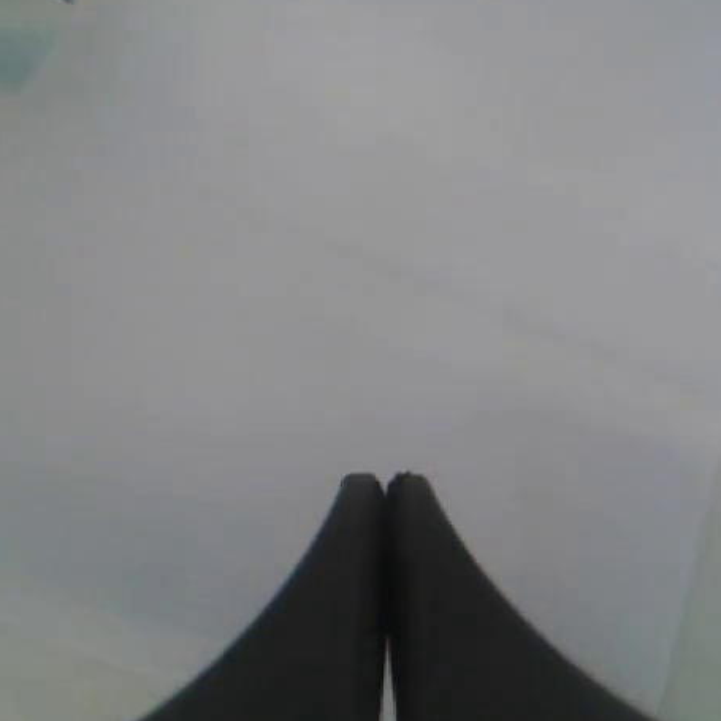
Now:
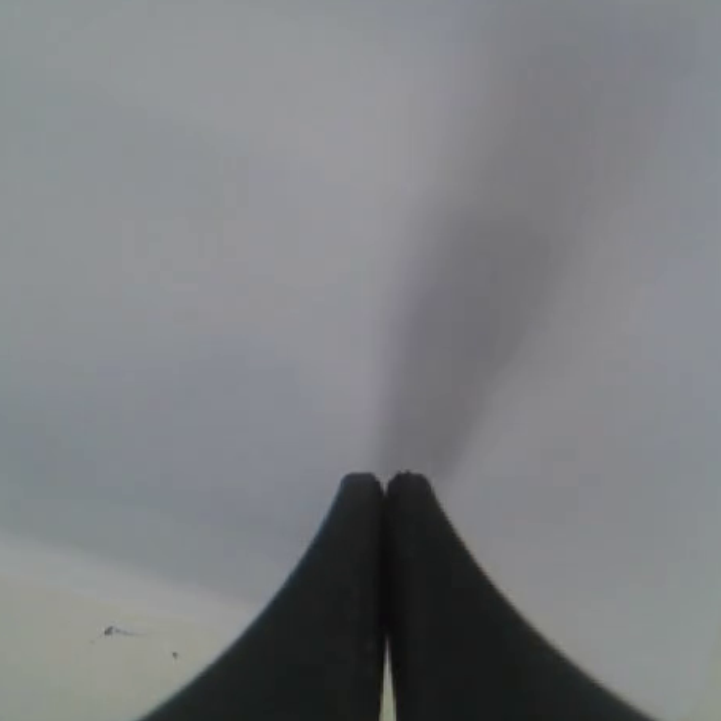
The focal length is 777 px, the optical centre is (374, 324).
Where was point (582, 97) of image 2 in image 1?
[554, 361]
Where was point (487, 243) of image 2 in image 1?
[490, 449]
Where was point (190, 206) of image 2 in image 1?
[290, 404]
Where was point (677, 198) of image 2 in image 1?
[617, 432]
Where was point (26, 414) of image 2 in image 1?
[150, 542]
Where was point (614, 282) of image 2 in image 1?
[576, 485]
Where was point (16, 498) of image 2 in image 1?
[131, 608]
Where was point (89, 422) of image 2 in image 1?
[195, 552]
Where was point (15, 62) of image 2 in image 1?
[188, 302]
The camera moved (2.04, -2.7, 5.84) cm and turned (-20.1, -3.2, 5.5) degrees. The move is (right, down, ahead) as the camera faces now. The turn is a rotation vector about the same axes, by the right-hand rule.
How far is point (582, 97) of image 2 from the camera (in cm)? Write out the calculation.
Same point in image 1: (554, 361)
Lens distortion: small
With the camera's turn undone = (554, 361) rotated by (20.1, 3.2, -5.5) degrees = (600, 58)
Disparity in y = 58 - 97 = -39 px
Pixels from centre = 58 - 324 = -266 px
Depth = (focal length * move down - pixels from centre * move ahead) / disparity = (777 * (-2.7) - (-266) * 5.84) / (-39) = (-2097.9 - (-1553.44)) / (-39) = -544.46 / (-39) = 14.0 cm
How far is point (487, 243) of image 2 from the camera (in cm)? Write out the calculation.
Same point in image 1: (490, 449)
Lens distortion: small
With the camera's turn undone = (490, 449) rotated by (20.1, 3.2, -5.5) degrees = (535, 160)
Disparity in y = 160 - 243 = -83 px
Pixels from centre = 160 - 324 = -164 px
Depth = (focal length * move down - pixels from centre * move ahead) / disparity = (777 * (-2.7) - (-164) * 5.84) / (-83) = (-2097.9 - (-957.76)) / (-83) = -1140.14 / (-83) = 13.7 cm
